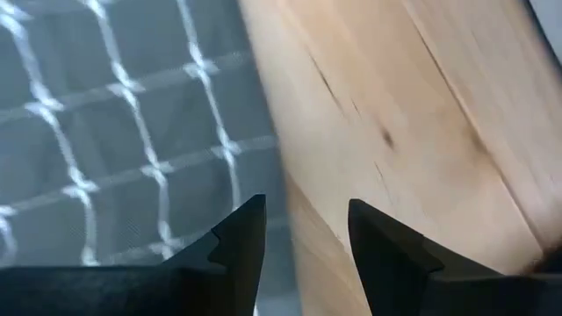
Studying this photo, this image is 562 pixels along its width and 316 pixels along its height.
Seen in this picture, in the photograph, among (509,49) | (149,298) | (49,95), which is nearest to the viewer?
(149,298)

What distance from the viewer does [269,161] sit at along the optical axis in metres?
0.114

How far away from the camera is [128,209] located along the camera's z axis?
10.8 cm

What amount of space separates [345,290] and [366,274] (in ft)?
0.156

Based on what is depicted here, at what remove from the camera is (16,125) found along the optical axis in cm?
9.8

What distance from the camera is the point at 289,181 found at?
116 millimetres

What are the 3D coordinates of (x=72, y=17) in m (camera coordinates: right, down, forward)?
(-0.072, -0.049, 0.095)

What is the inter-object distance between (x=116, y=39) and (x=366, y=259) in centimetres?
11.3

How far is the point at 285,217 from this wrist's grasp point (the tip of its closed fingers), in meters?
0.014

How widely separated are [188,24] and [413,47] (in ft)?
0.291

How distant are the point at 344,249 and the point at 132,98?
0.106 meters

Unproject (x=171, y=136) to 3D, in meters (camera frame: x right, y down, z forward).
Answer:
(-0.042, -0.009, 0.107)

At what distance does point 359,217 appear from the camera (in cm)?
9.2

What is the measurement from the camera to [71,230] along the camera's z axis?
0.106m

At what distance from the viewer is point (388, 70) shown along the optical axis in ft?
0.379

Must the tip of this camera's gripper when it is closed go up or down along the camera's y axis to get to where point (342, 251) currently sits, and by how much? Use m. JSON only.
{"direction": "down", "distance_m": 0.022}

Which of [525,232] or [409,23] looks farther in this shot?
[525,232]

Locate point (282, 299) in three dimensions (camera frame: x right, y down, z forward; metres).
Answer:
(0.000, 0.062, 0.125)

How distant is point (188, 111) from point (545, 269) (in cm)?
19.2

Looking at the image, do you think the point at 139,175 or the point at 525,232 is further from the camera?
the point at 525,232

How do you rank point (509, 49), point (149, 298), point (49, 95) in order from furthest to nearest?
point (509, 49) → point (49, 95) → point (149, 298)

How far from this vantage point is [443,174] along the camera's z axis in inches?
4.98

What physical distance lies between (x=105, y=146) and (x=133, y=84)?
25mm

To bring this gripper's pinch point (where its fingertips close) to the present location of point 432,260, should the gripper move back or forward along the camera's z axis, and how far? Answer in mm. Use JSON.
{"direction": "back", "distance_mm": 48}

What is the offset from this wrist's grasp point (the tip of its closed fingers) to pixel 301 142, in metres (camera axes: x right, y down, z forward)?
(-0.003, -0.025, 0.005)

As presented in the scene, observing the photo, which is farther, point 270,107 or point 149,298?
point 270,107

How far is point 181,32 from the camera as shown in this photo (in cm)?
10.1
